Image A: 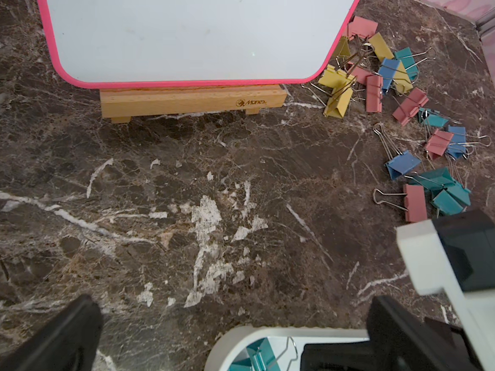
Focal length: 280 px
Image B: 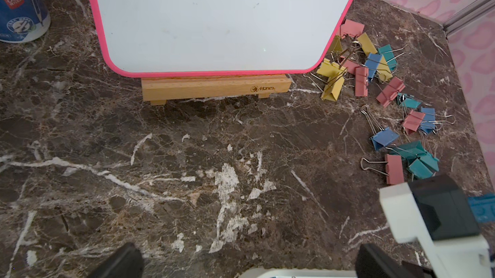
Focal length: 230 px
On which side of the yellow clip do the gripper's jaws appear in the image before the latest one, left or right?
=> left
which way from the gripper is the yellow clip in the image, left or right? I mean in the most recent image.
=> right
